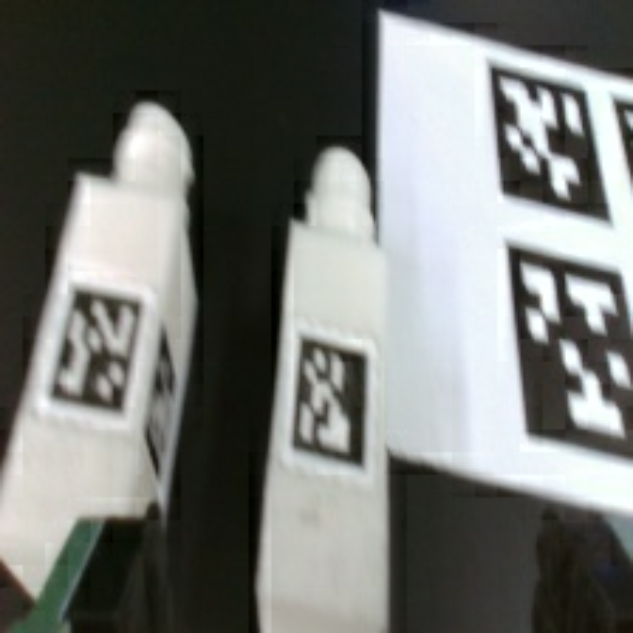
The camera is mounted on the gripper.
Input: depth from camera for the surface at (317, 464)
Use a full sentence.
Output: Measured from the camera, the surface at (317, 464) is 4.5 in away.
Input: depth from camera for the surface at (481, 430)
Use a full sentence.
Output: Measured from the camera, the surface at (481, 430) is 6.1 in away.
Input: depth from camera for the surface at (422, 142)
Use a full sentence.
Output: Measured from the camera, the surface at (422, 142) is 7.8 in away.
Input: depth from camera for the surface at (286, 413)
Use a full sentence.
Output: Measured from the camera, the surface at (286, 413) is 4.7 in away.
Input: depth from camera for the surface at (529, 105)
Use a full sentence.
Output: Measured from the camera, the surface at (529, 105) is 8.3 in away.
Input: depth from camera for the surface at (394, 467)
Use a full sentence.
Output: Measured from the camera, the surface at (394, 467) is 5.8 in away.
